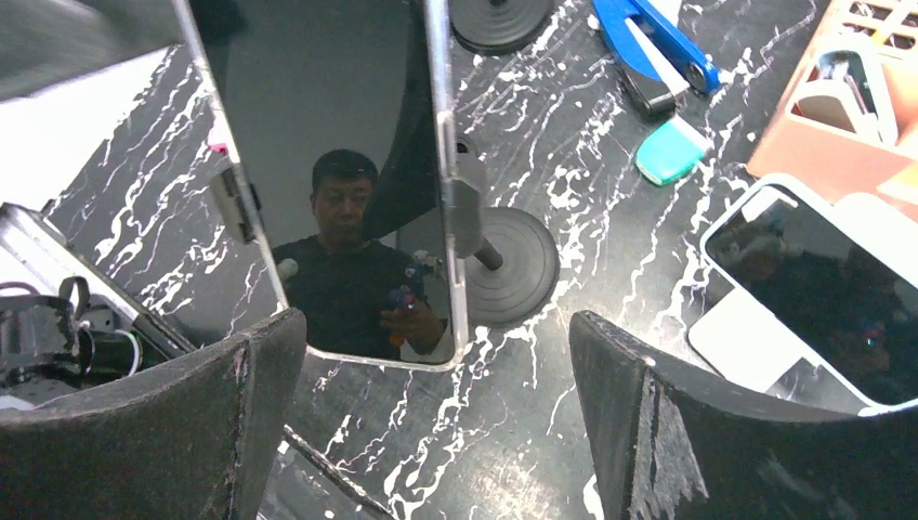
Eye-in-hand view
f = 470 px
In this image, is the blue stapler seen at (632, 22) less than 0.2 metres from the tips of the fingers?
No
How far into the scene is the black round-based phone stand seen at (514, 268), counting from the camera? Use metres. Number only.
0.420
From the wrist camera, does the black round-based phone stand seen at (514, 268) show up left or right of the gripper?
right
